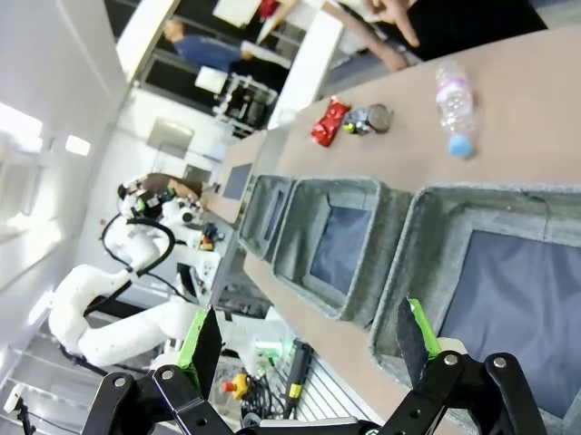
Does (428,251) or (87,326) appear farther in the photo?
(87,326)

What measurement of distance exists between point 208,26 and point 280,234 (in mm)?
5970

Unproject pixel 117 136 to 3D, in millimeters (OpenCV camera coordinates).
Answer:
(-3276, -1713, 5621)

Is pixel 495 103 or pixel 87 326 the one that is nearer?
pixel 495 103

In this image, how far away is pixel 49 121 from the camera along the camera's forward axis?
8.714ft

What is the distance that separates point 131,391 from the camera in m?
0.087

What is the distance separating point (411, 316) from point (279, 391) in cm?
92.0

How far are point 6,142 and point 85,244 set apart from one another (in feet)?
13.209

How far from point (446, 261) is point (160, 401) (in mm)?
386

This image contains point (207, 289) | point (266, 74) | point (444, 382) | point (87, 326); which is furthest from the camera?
point (266, 74)

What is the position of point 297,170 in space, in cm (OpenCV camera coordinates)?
(2.4, -16.4, 98.0)

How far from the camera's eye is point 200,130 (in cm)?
635.0

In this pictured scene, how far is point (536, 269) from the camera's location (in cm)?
27.9

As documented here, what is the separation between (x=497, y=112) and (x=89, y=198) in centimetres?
649.1

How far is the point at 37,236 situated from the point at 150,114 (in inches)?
137.81

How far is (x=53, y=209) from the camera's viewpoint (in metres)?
3.617

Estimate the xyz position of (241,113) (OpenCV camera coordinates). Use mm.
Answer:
(-800, -1870, 5290)

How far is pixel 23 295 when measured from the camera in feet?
9.825

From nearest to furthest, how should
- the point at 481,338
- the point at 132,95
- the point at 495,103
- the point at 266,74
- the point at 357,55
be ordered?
the point at 481,338 → the point at 495,103 → the point at 357,55 → the point at 266,74 → the point at 132,95

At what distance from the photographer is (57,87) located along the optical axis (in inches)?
99.34

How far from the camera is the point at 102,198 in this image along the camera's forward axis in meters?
5.558

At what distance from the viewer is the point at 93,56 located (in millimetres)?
3116

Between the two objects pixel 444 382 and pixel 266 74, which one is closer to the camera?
pixel 444 382
